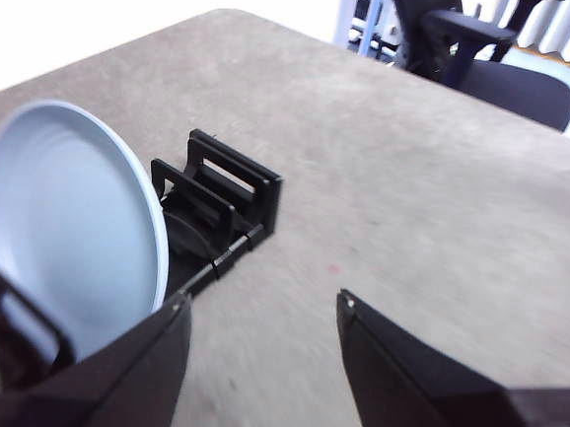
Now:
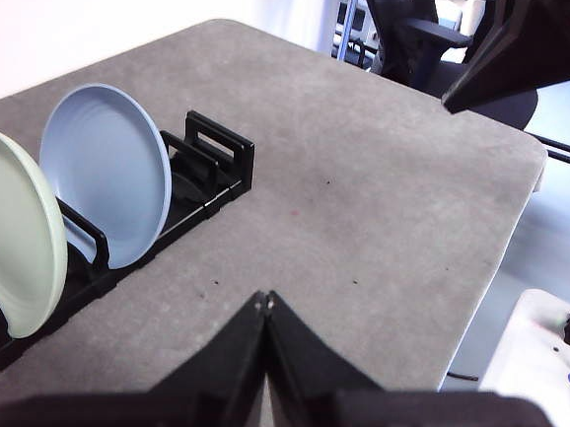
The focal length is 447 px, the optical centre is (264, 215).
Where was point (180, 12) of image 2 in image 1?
[181, 1]
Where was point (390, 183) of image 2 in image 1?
[454, 224]
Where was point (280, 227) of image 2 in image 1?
[317, 291]
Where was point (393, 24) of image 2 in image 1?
[421, 16]
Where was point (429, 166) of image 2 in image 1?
[499, 198]
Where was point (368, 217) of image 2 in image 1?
[432, 274]
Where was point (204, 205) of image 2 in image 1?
[213, 263]
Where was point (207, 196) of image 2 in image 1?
[218, 251]
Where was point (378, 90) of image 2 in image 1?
[422, 96]
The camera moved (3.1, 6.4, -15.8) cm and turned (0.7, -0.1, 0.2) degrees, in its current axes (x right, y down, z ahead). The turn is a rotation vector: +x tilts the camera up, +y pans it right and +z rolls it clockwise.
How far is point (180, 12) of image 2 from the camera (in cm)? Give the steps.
Same point in image 1: (181, 1)
Lens distortion: small
Without the rotation = (181, 1) rotated by (-0.7, 0.1, -0.2) degrees = (182, 8)
Parallax in y = 8 - 12 = -4 px, too small to triangulate
Depth by eye ≈ 100.9 cm
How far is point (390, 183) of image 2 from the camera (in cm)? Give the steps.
Same point in image 1: (454, 224)
Lens distortion: small
Without the rotation = (454, 224) rotated by (-0.7, 0.1, -0.2) degrees = (455, 229)
Parallax in x = 455 - 390 = 65 px
Pixels from centre = 455 - 264 = 191 px
Depth = (focal length * move right - pixels from centre * move ahead) / parallax = (447 * 3.1 - 191 * (-15.8)) / 65 = (1385.7 - (-3017.8)) / 65 = 4403.5 / 65 = 67.7 cm
